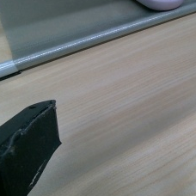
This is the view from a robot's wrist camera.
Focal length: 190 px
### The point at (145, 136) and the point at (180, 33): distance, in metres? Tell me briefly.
The straight-line distance between the point at (145, 136) and the point at (180, 33) is 0.133 m.

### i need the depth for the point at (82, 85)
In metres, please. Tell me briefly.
The estimated depth of the point at (82, 85) from the camera is 0.167 m.

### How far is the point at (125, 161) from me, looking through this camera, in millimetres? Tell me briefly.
In camera coordinates, the point at (125, 161) has a depth of 125 mm.

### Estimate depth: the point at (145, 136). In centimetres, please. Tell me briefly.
From the lens, the point at (145, 136) is about 13.4 cm away.

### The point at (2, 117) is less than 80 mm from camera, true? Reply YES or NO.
NO

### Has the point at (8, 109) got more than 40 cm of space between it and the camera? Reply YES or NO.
NO

